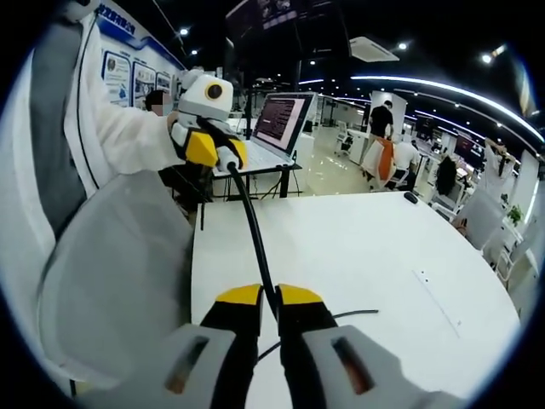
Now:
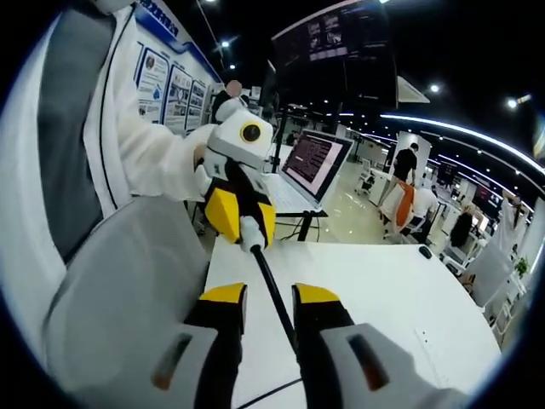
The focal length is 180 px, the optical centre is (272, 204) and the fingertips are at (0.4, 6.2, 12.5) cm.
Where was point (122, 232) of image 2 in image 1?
[106, 209]
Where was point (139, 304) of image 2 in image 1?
[130, 281]
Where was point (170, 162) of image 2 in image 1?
[147, 135]
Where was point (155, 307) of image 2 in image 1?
[146, 282]
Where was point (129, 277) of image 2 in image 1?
[118, 253]
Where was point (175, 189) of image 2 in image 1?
[154, 159]
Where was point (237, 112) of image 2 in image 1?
[199, 78]
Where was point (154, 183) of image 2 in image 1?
[134, 158]
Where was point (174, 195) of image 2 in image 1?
[153, 166]
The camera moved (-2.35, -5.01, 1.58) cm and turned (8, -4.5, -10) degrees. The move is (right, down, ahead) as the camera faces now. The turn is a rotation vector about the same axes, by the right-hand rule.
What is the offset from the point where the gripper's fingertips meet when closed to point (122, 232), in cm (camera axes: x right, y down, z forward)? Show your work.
Same point in image 1: (106, 209)
Lens distortion: too large to triangulate
Estimated depth ≈ 20.7 cm
Right of the camera ≈ -23.8 cm
Down from the camera ≈ 4.4 cm
Offset = (right, down, depth) − fingertips = (-23.8, 4.4, 20.7) − (0.4, 6.2, 12.5) = (-24.2, -1.8, 8.2) cm
Between the fingers? no
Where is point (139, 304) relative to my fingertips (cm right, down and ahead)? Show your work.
Same point in image 1: (130, 281)
Lens distortion: too large to triangulate
Estimated depth ≈ 19.7 cm
Right of the camera ≈ -21.8 cm
Down from the camera ≈ 16.3 cm
Offset = (right, down, depth) − fingertips = (-21.8, 16.3, 19.7) − (0.4, 6.2, 12.5) = (-22.2, 10.1, 7.2) cm
Between the fingers? no
